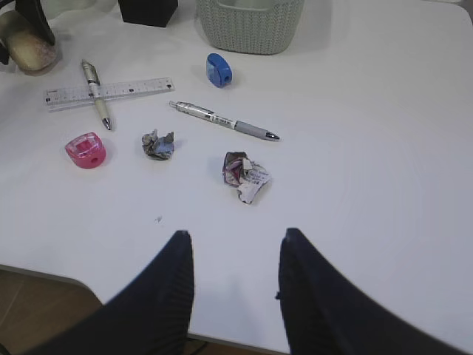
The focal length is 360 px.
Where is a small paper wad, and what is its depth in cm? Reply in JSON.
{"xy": [244, 174], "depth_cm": 38.8}
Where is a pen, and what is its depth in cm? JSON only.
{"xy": [189, 109], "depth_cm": 45.8}
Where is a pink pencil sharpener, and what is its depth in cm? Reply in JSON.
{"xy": [86, 149], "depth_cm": 40.9}
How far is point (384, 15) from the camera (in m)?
0.602
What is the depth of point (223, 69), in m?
0.471
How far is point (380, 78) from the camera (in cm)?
50.7
